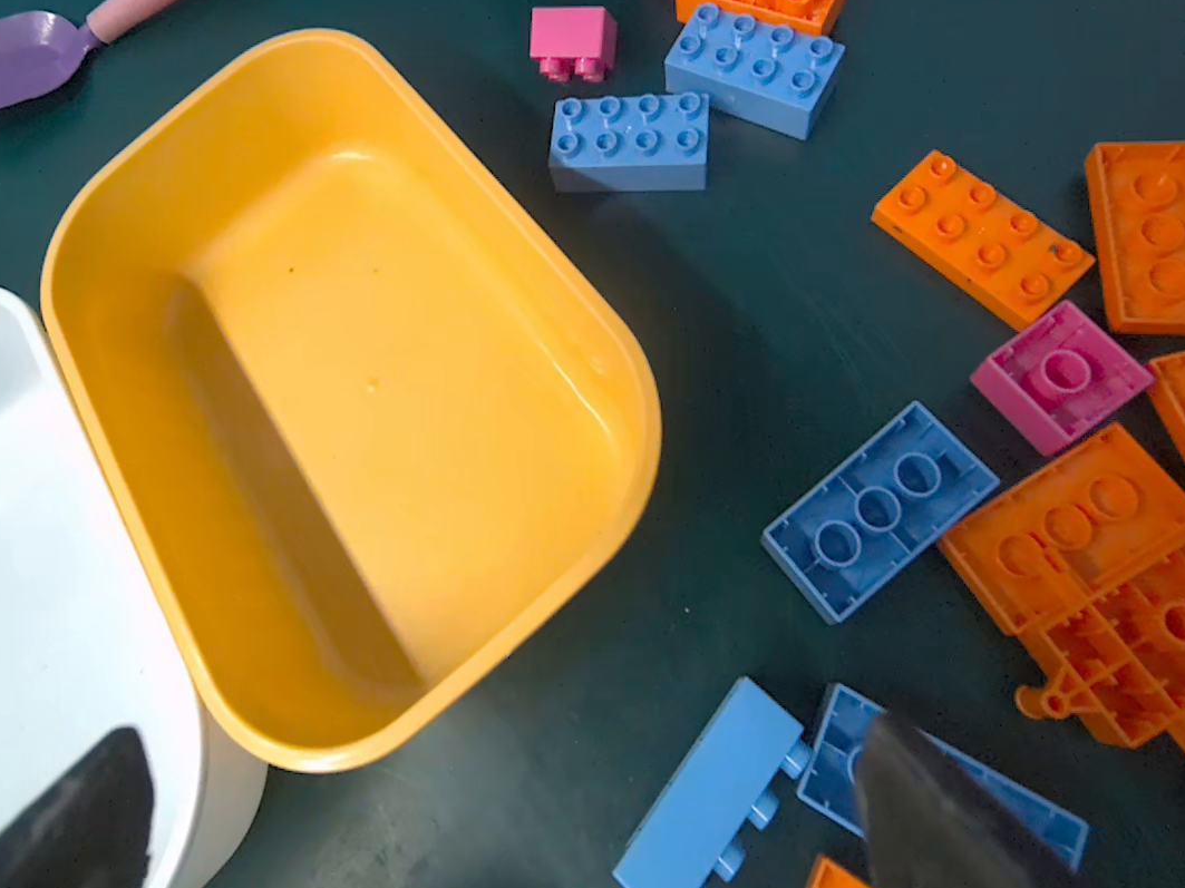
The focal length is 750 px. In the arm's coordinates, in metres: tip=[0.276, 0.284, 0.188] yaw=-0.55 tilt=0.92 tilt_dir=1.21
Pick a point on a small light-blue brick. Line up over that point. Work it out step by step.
Small light-blue brick: pixel (768, 69)
Spot straight below the gripper: (606, 722)
Error right in the picture ≈ 0.082 m
Error up in the picture ≈ 0.222 m
Picture right, in the arm's axes = (cos(yaw), sin(yaw)) = (cos(-0.55), sin(-0.55)) = (0.853, -0.523)
Picture up, in the arm's axes = (-sin(yaw), cos(yaw)) = (0.523, 0.853)
Move = error right * picture right + error up * picture up = 0.082 * (0.853, -0.523) + 0.222 * (0.523, 0.853) = (0.186, 0.146) m
Target = tip + move = (0.276, 0.284) + (0.186, 0.146) = (0.462, 0.430) m
Length of the move = sqrt(0.186^2 + 0.146^2) = 0.236 m
Lined up before the move (within 0.02 m)? 0.236 >= 0.02, so no
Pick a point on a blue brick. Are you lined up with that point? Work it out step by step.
Blue brick: pixel (910, 482)
Spot straight below the gripper: (606, 722)
Error right in the picture ≈ 0.102 m
Error up in the picture ≈ 0.065 m
Picture right, in the arm's axes = (cos(yaw), sin(yaw)) = (cos(-0.55), sin(-0.55)) = (0.853, -0.523)
Picture up, in the arm's axes = (-sin(yaw), cos(yaw)) = (0.523, 0.853)
Move = error right * picture right + error up * picture up = 0.102 * (0.853, -0.523) + 0.065 * (0.523, 0.853) = (0.121, 0.002) m
Target = tip + move = (0.276, 0.284) + (0.121, 0.002) = (0.397, 0.286) m
Length of the move = sqrt(0.121^2 + 0.002^2) = 0.121 m
Lined up (within 0.02 m)? 0.121 >= 0.02, so no
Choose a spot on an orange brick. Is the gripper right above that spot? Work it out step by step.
Orange brick: pixel (969, 232)
Spot straight below the gripper: (606, 722)
Error right in the picture ≈ 0.141 m
Error up in the picture ≈ 0.147 m
Picture right, in the arm's axes = (cos(yaw), sin(yaw)) = (cos(-0.55), sin(-0.55)) = (0.853, -0.523)
Picture up, in the arm's axes = (-sin(yaw), cos(yaw)) = (0.523, 0.853)
Move = error right * picture right + error up * picture up = 0.141 * (0.853, -0.523) + 0.147 * (0.523, 0.853) = (0.197, 0.052) m
Target = tip + move = (0.276, 0.284) + (0.197, 0.052) = (0.473, 0.336) m
Length of the move = sqrt(0.197^2 + 0.052^2) = 0.204 m
Lined up (within 0.02 m)? 0.204 >= 0.02, so no
